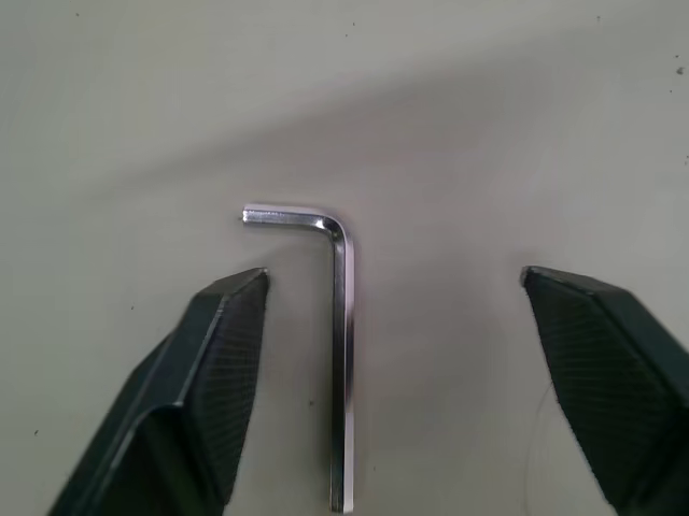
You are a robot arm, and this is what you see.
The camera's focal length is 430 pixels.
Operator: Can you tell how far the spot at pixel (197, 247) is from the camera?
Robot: approximately 104 millimeters
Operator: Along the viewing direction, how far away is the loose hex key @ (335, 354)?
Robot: approximately 103 millimeters
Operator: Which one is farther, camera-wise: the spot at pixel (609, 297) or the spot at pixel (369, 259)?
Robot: the spot at pixel (369, 259)
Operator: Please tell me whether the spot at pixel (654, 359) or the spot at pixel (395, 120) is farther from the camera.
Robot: the spot at pixel (395, 120)
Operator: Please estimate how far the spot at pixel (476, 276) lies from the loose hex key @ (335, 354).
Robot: approximately 40 millimeters
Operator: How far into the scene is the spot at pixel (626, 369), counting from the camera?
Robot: approximately 64 millimeters
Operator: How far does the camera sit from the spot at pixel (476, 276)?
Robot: approximately 107 millimeters
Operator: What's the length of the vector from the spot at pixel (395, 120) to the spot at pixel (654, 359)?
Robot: approximately 78 millimeters
